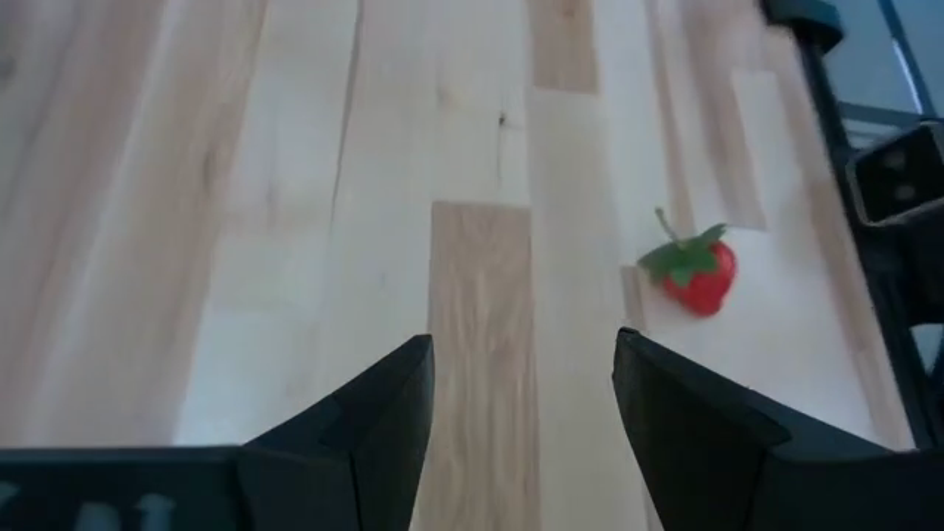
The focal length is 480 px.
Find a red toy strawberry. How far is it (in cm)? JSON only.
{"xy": [693, 264], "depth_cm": 20.4}
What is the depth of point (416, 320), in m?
0.20
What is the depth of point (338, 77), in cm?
23.4
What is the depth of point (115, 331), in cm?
17.6
